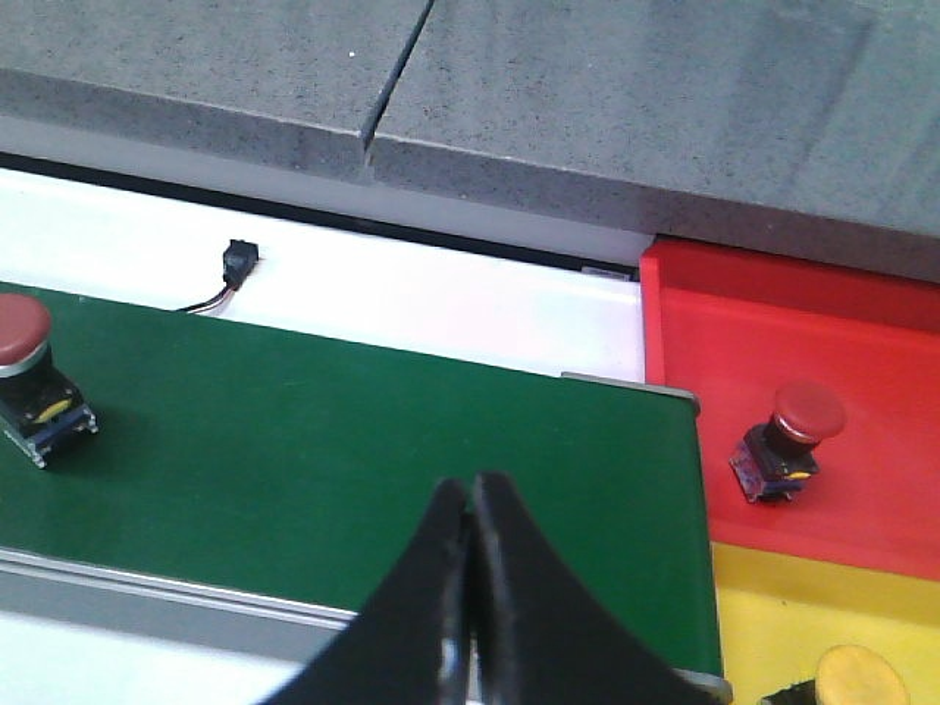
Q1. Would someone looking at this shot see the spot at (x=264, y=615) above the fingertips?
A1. no

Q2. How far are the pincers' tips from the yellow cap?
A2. 26 cm

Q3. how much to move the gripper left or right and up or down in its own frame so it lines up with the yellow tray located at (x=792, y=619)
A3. right: 17 cm, then down: 21 cm

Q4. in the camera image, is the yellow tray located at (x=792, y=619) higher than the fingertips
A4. no

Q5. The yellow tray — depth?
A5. 39 cm

